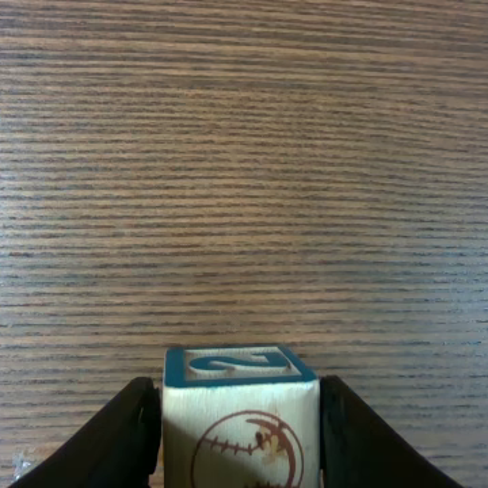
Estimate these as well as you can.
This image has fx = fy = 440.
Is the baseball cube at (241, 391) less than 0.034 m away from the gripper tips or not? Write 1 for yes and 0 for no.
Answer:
1
